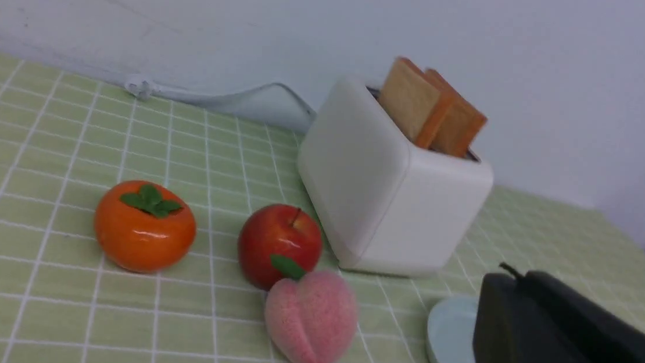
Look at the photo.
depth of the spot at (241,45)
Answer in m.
0.746 m

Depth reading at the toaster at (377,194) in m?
0.518 m

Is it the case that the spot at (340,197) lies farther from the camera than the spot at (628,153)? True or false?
false

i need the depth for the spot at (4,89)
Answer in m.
0.593 m

